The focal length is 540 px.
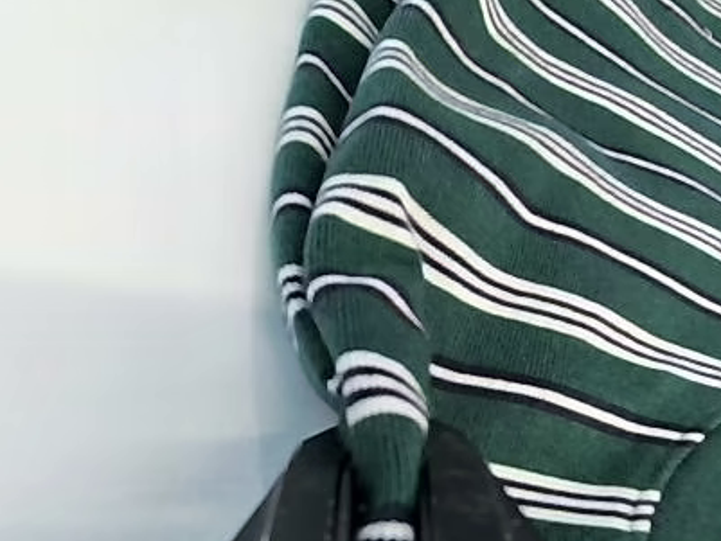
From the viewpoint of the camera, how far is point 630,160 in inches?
6.02

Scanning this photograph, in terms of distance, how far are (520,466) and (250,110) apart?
0.101 meters

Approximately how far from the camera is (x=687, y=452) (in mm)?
113

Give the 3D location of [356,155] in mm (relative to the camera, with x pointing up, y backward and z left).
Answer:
(22, -113, 0)

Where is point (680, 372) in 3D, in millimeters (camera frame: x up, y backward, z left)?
(-24, -122, -76)

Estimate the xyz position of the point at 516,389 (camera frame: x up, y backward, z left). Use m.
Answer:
(-0.024, -0.108, -0.032)

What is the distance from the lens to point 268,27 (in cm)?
15.1

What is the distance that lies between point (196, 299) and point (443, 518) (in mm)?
70

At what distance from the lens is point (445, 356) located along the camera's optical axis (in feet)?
0.353

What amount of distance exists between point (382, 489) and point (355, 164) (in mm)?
65

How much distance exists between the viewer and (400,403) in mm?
75

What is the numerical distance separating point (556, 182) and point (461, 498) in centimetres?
9.4

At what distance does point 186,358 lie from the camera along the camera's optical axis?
107mm

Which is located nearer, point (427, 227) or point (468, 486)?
point (468, 486)

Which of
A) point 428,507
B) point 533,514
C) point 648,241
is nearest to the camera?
point 428,507

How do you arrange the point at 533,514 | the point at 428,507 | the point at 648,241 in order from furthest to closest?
the point at 648,241, the point at 533,514, the point at 428,507

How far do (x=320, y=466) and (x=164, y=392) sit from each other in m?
0.045

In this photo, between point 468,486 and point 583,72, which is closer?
point 468,486

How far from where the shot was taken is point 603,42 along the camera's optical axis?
176 millimetres

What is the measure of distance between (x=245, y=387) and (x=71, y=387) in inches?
1.18

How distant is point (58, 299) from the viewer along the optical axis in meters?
0.107

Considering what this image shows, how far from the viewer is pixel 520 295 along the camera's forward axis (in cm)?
11.9
